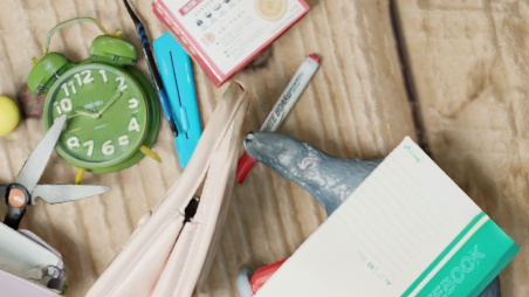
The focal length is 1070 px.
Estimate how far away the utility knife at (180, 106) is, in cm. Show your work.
Edges: (160, 35), (188, 163)
True span across the line of sight ≈ 13.0 cm
Span in the image = √((188 − 160)² + (163 − 35)²) = 131 px
Depth = focal length × true span ÷ span in the image = 1070 × 13.0 ÷ 131 = 106.2 cm
